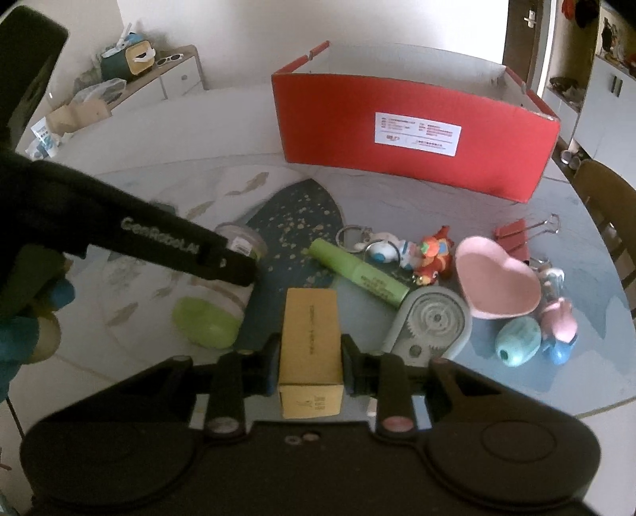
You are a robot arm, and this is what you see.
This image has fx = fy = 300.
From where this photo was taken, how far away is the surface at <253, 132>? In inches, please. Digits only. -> 14.4
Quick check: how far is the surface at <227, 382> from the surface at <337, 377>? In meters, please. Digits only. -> 0.055
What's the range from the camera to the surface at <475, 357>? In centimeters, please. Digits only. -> 16.4
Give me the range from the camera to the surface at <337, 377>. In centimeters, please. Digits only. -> 12.2
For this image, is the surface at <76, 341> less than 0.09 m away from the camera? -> No.
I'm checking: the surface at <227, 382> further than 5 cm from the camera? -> Yes.
